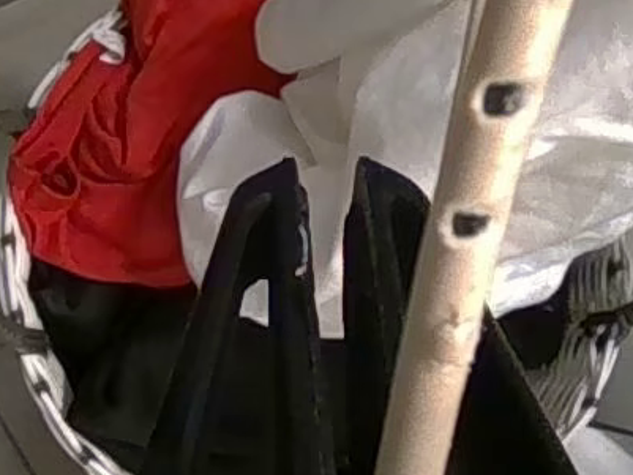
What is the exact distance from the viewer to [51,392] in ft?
1.719

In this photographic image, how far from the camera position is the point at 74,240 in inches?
21.72

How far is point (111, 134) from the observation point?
538 millimetres

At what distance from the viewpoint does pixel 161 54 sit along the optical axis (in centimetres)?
53.8

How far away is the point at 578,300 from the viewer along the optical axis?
65.7 centimetres

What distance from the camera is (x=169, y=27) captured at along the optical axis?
1.771 ft

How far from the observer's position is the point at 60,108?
0.545 metres

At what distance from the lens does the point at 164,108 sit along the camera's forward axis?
533 millimetres
